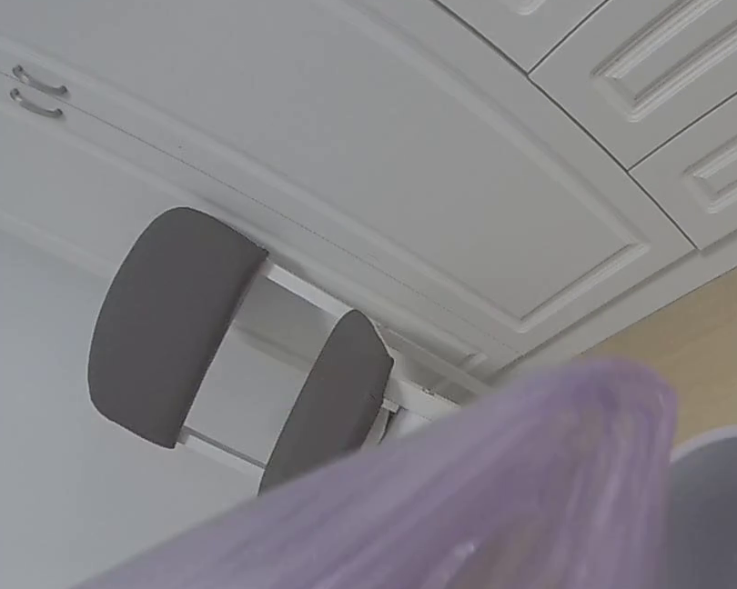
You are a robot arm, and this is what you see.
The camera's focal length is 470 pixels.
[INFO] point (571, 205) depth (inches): 25
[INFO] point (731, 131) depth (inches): 19
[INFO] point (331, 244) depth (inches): 33
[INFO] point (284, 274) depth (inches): 33
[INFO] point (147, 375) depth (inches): 32
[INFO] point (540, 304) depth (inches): 31
